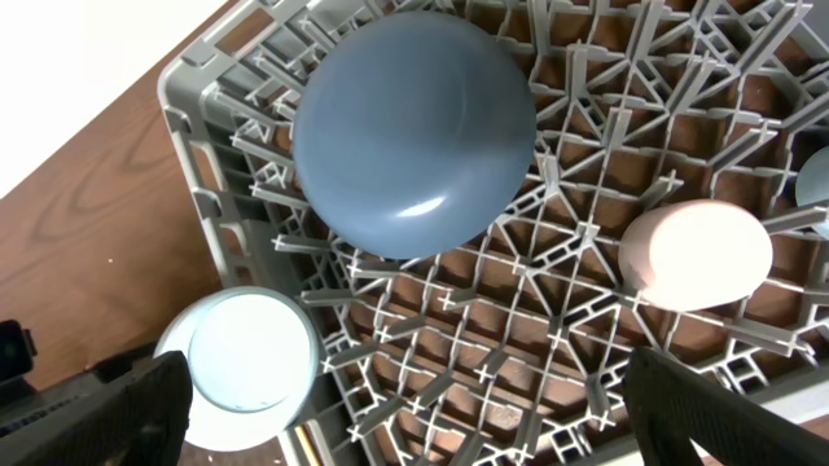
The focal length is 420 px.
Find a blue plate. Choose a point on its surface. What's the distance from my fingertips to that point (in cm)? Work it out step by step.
Where the fingertips would meet: at (409, 385), depth: about 9.5 cm
Blue plate: at (415, 130), depth: about 29.1 cm
Ahead = object depth - fingertip depth = 29.1 - 9.5 = 19.6 cm
Right of the fingertips: about 0.3 cm
Down from the fingertips: about -10.4 cm
Distance = sqrt(ahead^2 + right^2 + down^2) = sqrt(19.6^2 + 0.3^2 + (-10.4)^2) = 22.2 cm
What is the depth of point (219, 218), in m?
0.378
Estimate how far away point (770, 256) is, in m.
0.218
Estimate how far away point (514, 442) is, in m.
0.326
